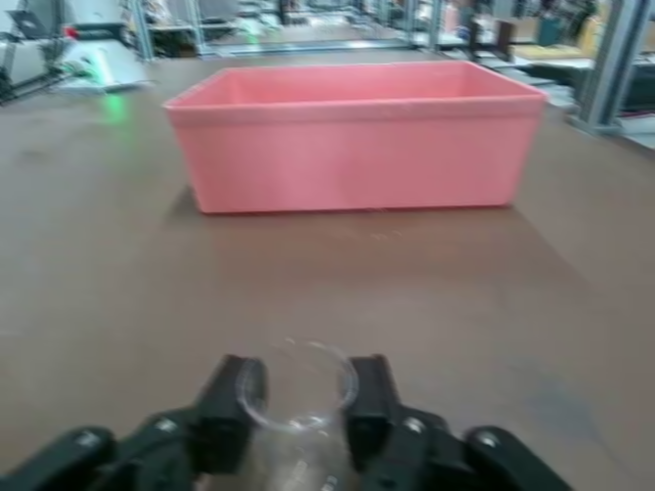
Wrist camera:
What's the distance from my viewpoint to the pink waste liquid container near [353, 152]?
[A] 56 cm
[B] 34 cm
B

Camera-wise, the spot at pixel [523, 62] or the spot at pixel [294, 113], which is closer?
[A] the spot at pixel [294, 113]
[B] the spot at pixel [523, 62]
A

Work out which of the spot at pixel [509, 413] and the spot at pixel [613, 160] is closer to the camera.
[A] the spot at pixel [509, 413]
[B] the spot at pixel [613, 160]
A

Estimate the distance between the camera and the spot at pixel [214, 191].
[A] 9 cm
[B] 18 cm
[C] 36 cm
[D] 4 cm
C

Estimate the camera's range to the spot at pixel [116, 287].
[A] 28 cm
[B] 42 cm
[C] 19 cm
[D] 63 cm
A

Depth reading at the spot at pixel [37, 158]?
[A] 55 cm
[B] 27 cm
A

